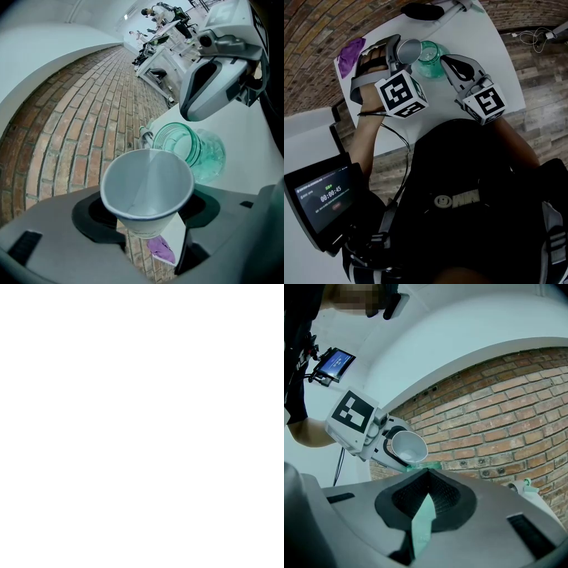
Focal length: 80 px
Q1. Estimate the camera's range to the brick-patterned floor at (69, 133). Use a full sentence.
A1. The range from the camera to the brick-patterned floor at (69, 133) is 31.0 centimeters.

Q2. Which one is closer up, the spot at pixel (160, 104) or the spot at pixel (84, 124)? Use a full sentence.
A2. When the spot at pixel (160, 104) and the spot at pixel (84, 124) are compared by distance to the camera, the closer is the spot at pixel (84, 124).

Q3. Along the viewing direction, how far away is the spot at pixel (137, 120)? Use a full sentence.
A3. The z-distance from the camera to the spot at pixel (137, 120) is 66.4 centimeters.

Q4. Give me the range from the camera to the spot at pixel (71, 148). Use a full sentence.
A4. The camera depth at the spot at pixel (71, 148) is 29.6 centimeters.

Q5. Tell me the distance from the camera to the spot at pixel (98, 117). Use a full sentence.
A5. The spot at pixel (98, 117) lies at roughly 44.2 centimeters from the camera.

Q6. What's the distance from my viewpoint to the spot at pixel (123, 151)? Use a full sentence.
A6. The picture puts the spot at pixel (123, 151) at a depth of 45.6 centimeters.

